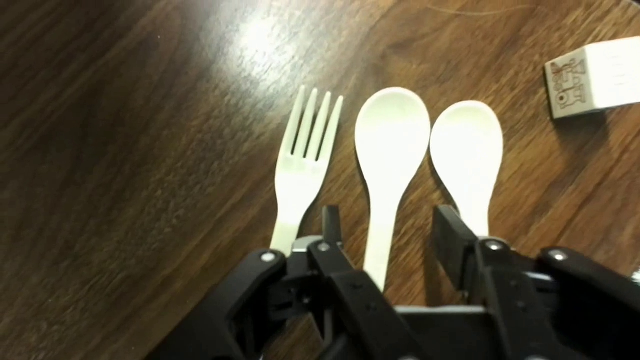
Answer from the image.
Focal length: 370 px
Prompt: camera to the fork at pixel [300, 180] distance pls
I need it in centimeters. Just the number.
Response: 18.1

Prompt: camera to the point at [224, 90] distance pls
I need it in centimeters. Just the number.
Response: 18.1

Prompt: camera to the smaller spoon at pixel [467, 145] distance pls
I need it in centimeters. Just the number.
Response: 18.9

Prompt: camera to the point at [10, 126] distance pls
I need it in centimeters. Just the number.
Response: 17.0

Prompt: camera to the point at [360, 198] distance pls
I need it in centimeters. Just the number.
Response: 18.8

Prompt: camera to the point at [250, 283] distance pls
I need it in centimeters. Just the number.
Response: 10.3

